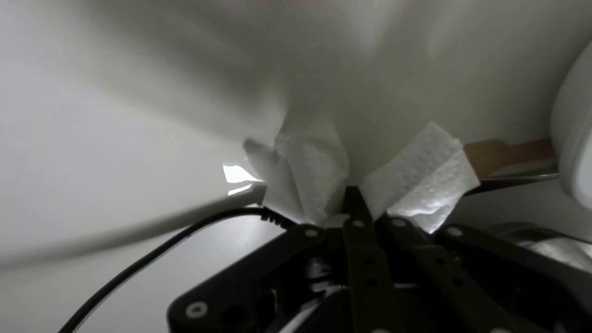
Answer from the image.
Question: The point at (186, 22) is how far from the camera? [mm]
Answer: 108

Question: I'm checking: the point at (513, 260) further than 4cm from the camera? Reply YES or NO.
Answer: YES

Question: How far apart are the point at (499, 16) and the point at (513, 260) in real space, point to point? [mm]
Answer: 102

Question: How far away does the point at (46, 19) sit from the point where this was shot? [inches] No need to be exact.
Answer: 4

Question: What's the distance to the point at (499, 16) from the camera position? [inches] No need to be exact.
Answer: 6

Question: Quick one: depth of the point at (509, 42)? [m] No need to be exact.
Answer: 0.15

